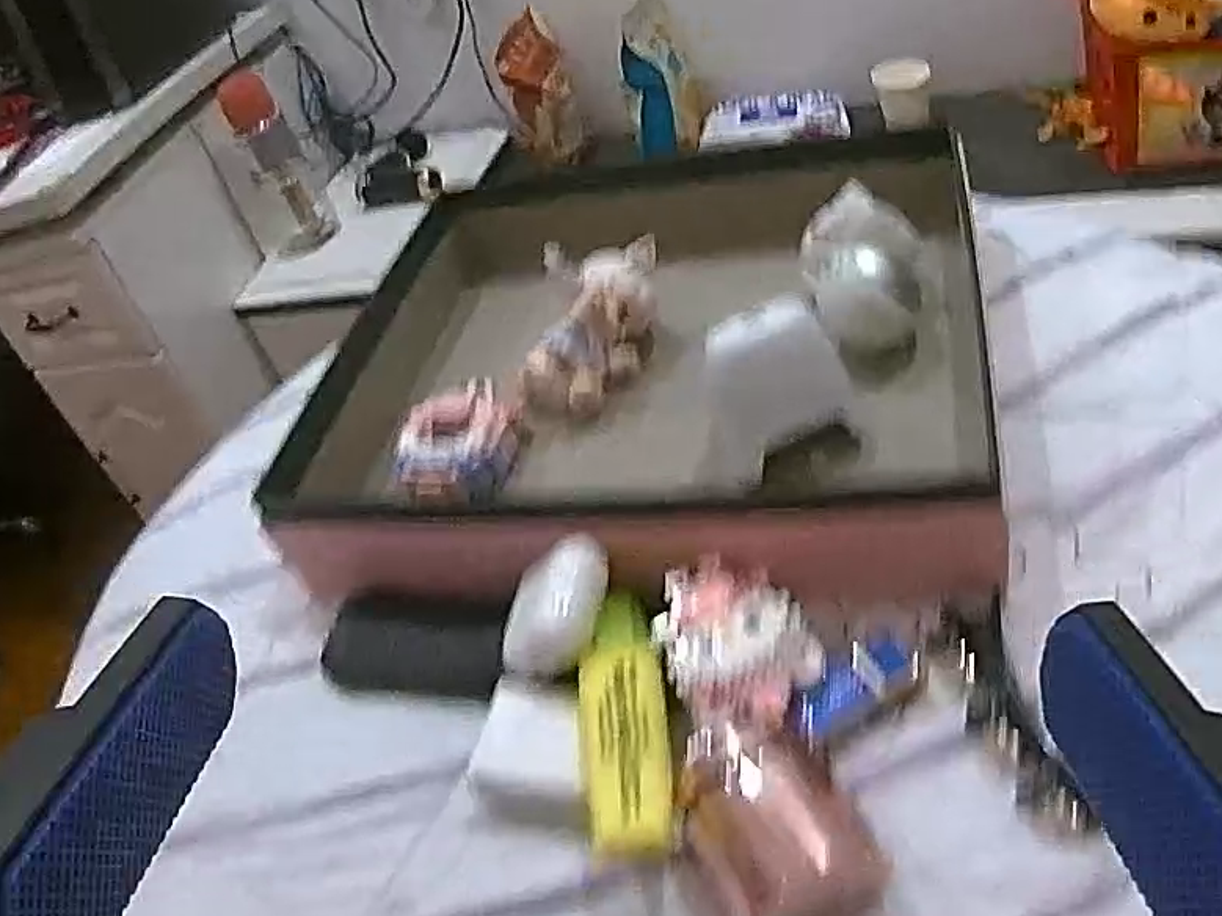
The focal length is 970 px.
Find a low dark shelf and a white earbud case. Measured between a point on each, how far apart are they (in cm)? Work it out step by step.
Low dark shelf: at (1185, 189), depth ≈ 94.9 cm
White earbud case: at (557, 612), depth ≈ 29.9 cm
Offset across the image ≈ 69.3 cm
Depth offset = 94.9 - 29.9 = 65.0 cm
Straight-line distance = √(offset across the image² + depth offset²) = √(69.3² + 65.0²) = 95.0 cm
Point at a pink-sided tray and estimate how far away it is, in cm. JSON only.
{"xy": [651, 541], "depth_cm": 31.8}
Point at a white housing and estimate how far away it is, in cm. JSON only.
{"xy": [777, 377], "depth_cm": 35.7}
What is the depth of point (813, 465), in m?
0.37
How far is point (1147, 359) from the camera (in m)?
0.36
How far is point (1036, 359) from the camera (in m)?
0.39
